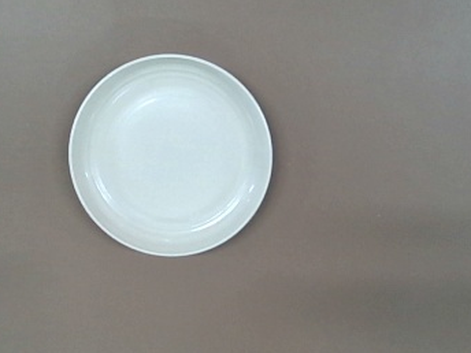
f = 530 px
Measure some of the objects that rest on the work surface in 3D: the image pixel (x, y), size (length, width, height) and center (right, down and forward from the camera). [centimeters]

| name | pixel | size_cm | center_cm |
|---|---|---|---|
| white plate | [170, 155] | [19.6, 19.5, 1.6] | [-6.5, -1.8, 53.1] |

